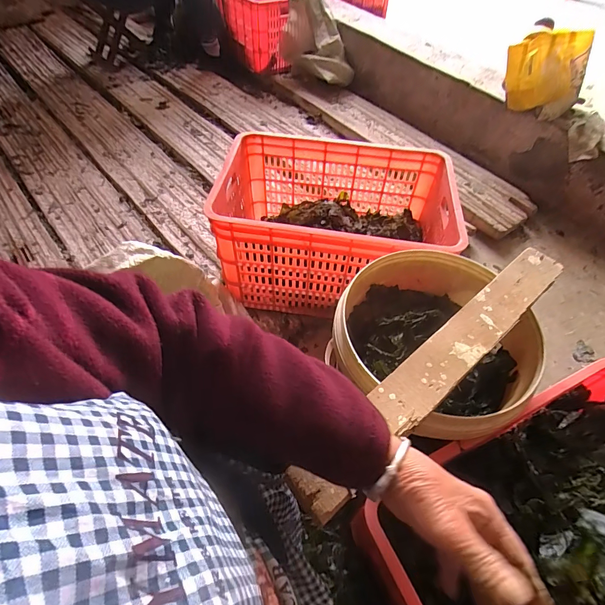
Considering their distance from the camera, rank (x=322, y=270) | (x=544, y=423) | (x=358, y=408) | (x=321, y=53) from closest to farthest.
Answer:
(x=358, y=408) → (x=544, y=423) → (x=322, y=270) → (x=321, y=53)

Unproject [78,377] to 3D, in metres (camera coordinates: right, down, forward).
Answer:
(-0.116, 0.039, 0.190)

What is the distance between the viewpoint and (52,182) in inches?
51.08

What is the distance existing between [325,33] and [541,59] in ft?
2.926

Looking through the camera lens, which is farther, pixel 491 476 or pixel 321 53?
pixel 321 53

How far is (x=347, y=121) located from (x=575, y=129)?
0.800 m

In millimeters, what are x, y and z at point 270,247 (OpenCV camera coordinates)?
(-67, -117, 778)

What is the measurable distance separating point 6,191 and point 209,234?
0.806m

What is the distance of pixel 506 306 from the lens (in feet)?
1.709

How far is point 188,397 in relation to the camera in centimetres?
32.8

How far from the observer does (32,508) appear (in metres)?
0.107

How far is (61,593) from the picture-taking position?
98 mm

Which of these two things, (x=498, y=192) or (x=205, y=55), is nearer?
(x=498, y=192)

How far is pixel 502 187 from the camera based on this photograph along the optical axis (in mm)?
1309

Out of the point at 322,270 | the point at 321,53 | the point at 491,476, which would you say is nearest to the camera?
the point at 491,476

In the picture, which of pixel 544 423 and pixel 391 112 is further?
pixel 391 112

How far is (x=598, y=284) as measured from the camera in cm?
112.1

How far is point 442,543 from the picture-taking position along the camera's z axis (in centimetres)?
25.1

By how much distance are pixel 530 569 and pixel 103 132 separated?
185.3cm

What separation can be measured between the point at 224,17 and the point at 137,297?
1.866m

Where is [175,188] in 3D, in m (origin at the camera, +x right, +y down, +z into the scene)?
(-0.450, -0.404, 1.285)

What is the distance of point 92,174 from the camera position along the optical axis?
1.317 metres

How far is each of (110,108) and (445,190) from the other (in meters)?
1.508
